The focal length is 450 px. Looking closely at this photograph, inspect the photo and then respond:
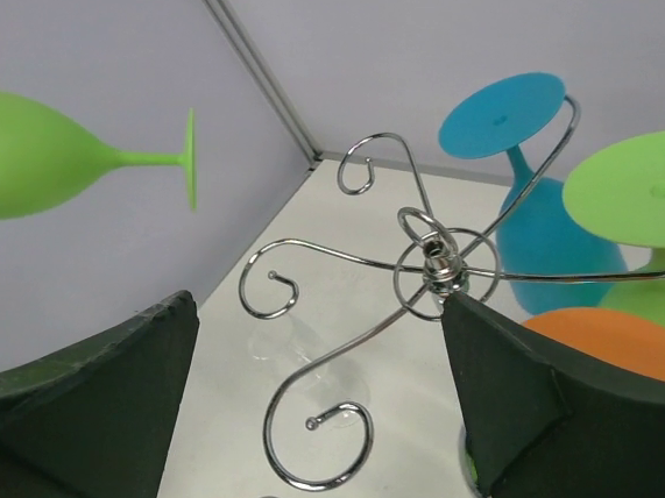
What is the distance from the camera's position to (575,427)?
73 mm

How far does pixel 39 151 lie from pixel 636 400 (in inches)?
12.17

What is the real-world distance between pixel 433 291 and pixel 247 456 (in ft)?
1.52

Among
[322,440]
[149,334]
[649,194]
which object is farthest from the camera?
[322,440]

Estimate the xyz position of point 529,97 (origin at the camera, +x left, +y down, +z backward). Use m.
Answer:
(-0.117, -0.090, -0.269)

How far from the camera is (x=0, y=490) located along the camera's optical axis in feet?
0.20

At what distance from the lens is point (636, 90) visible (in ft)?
1.62

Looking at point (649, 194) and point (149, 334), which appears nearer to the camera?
point (149, 334)

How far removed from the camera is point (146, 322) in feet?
0.36

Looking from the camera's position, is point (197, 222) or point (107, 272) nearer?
point (107, 272)

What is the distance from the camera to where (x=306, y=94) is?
0.87m

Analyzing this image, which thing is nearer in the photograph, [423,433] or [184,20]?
[423,433]

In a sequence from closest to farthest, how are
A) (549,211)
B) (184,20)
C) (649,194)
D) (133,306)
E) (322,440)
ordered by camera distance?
(649,194) → (549,211) → (322,440) → (184,20) → (133,306)

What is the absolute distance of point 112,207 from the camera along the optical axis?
76.8 cm

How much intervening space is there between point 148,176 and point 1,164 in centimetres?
56.5

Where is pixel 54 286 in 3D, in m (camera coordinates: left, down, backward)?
(0.460, 0.062, -0.735)

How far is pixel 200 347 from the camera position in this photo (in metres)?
0.76

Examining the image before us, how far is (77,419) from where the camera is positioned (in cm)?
7.7

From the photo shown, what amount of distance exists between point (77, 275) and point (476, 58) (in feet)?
2.31

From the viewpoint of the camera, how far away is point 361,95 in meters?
0.78

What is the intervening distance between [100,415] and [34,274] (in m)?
0.76

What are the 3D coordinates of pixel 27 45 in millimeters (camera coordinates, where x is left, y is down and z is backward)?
(435, -290, -630)

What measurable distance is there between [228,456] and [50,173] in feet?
1.54
